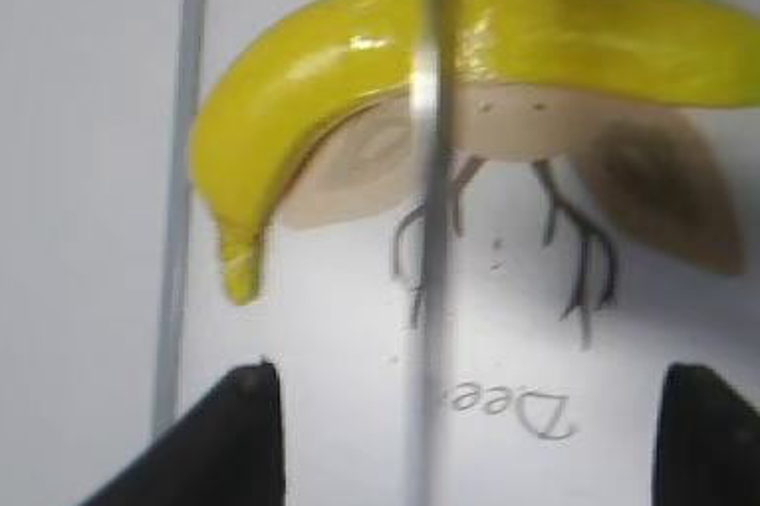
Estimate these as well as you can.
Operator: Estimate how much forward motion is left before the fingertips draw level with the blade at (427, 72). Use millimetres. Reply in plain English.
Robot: The approach-axis offset between the TCP and the blade at (427, 72) is 161 mm.
